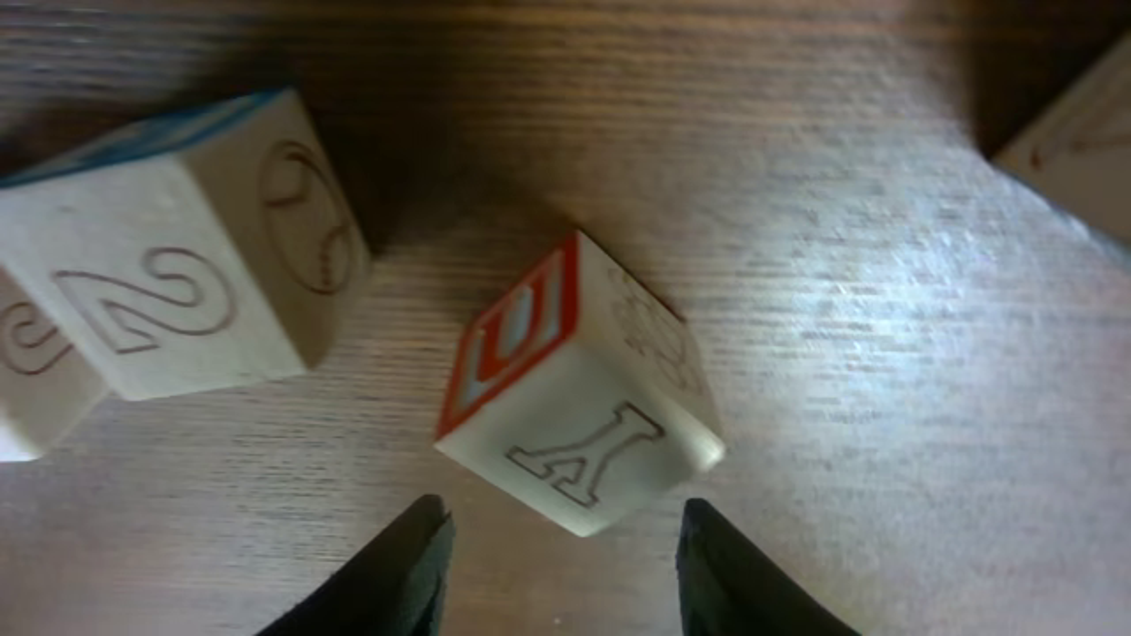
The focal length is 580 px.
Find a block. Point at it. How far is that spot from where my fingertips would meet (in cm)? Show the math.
Where the fingertips would meet: at (559, 526), depth ≈ 9.5 cm
Block: at (578, 421), depth ≈ 7.5 cm
Forward = object depth − fingertip depth = 7.5 − 9.5 = -2.0 cm
Right of the fingertips ≈ 0.3 cm
Down from the fingertips ≈ -2.1 cm
Straight-line distance = √(forward² + right² + down²) = √((-2.0)² + 0.3² + (-2.1)²) = 2.9 cm
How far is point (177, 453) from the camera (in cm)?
12.9
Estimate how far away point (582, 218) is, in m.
0.094
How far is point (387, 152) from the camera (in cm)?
8.9
